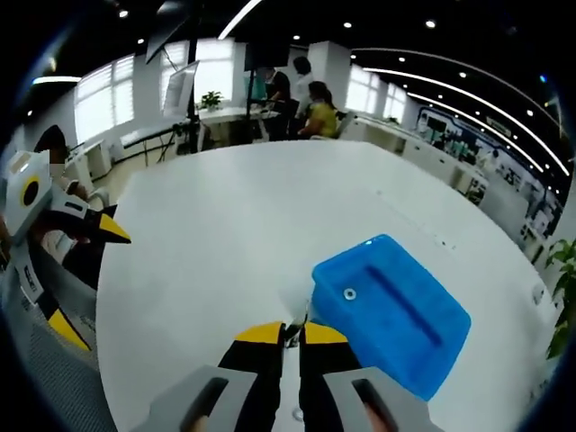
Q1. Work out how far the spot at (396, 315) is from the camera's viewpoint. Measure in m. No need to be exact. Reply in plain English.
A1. Somewhere near 0.19 meters.

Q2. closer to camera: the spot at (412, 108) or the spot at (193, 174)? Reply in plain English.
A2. The spot at (193, 174), I think.

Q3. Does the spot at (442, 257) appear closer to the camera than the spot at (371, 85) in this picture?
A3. Yes

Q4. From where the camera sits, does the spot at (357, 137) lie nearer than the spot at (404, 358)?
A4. No

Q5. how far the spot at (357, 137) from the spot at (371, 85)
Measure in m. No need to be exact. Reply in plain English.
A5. It comes to 2.63 meters.

